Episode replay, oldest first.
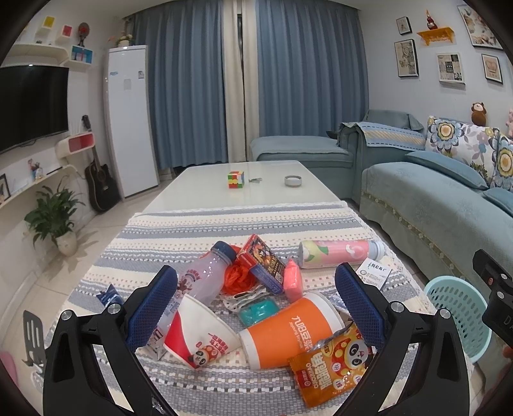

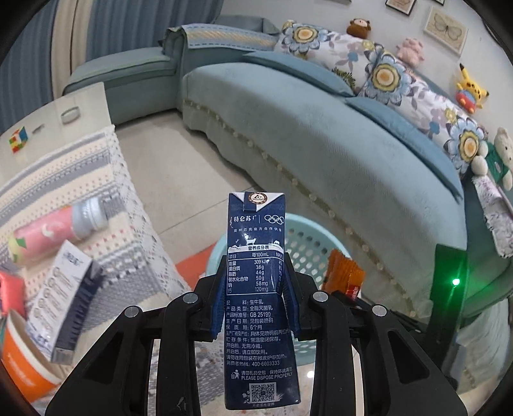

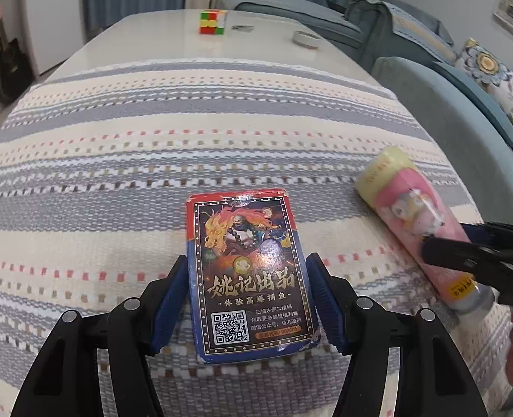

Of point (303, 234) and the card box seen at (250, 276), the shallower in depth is the card box seen at (250, 276).
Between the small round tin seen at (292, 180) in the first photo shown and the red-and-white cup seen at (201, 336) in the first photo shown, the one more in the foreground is the red-and-white cup.
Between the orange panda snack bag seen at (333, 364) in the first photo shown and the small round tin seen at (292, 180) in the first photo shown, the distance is 67 centimetres.
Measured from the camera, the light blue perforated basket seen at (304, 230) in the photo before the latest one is 38 centimetres away.
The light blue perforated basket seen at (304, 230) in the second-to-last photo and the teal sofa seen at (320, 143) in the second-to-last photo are 29 centimetres apart.
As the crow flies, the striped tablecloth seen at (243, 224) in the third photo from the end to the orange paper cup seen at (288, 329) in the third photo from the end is 34 centimetres.
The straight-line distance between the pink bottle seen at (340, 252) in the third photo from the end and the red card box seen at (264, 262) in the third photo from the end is 14 centimetres.
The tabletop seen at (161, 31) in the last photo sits 39 centimetres from the camera.
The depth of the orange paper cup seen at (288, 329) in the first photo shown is 19 centimetres.
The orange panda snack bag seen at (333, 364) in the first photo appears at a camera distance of 15 centimetres.
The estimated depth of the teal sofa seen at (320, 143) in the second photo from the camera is 53 centimetres.
